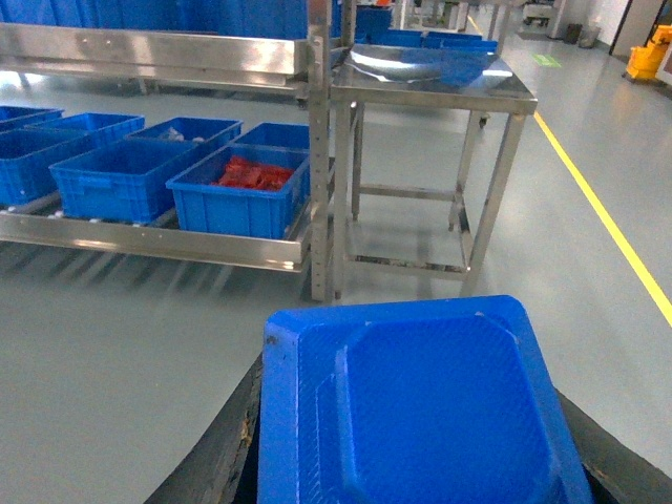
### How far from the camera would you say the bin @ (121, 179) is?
Its depth is about 129 centimetres.

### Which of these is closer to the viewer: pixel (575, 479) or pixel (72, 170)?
Pixel (575, 479) is in front.

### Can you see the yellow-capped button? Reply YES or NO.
NO

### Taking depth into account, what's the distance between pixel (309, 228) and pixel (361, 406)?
Just about 133 centimetres.

